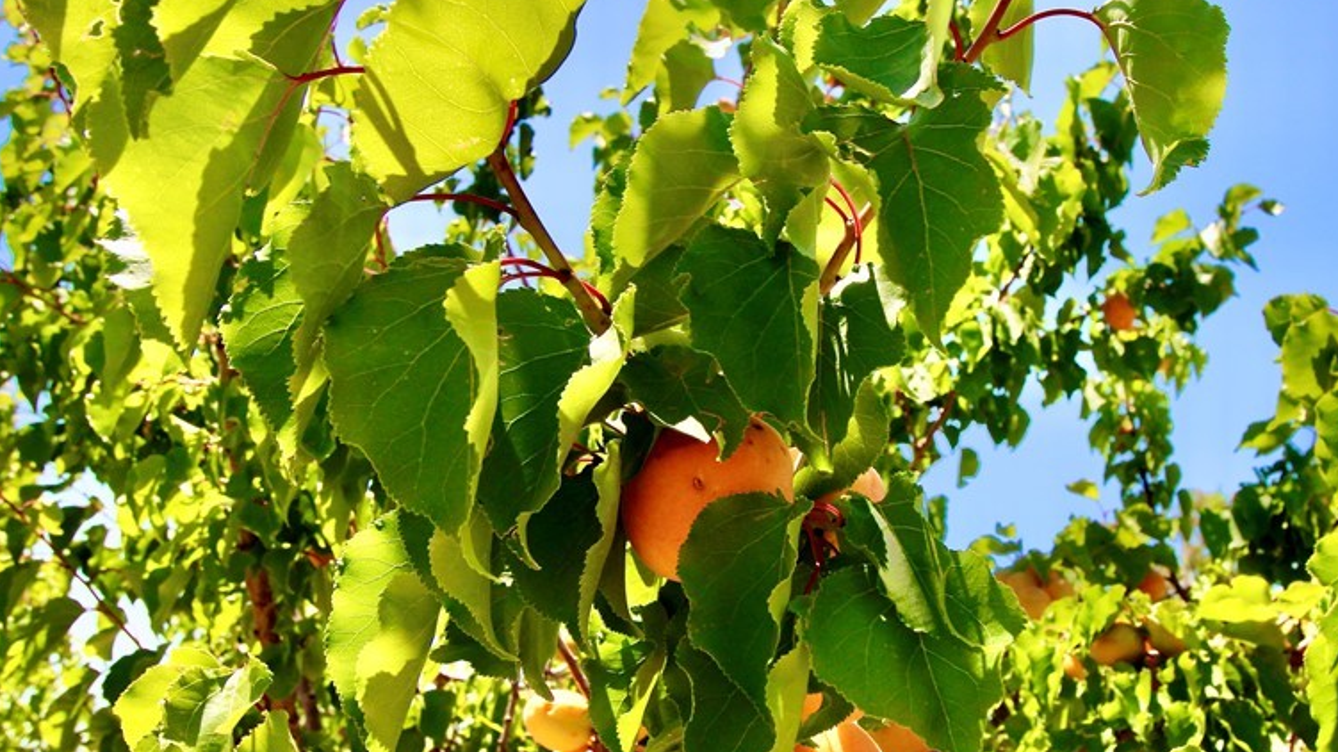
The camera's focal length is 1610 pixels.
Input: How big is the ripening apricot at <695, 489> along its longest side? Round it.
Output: 2 inches.
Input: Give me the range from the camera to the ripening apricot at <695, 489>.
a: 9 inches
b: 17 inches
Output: b
